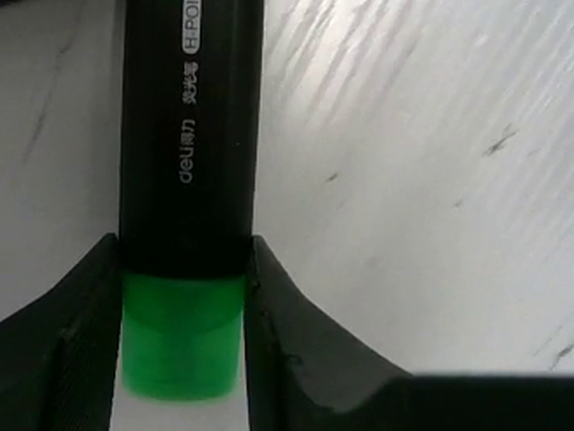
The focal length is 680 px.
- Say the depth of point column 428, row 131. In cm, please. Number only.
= 14.7
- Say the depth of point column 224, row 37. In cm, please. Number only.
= 11.8
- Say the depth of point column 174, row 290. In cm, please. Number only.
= 13.0
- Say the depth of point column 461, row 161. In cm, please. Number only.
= 15.1
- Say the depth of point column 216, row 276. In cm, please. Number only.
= 13.2
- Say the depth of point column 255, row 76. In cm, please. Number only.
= 12.5
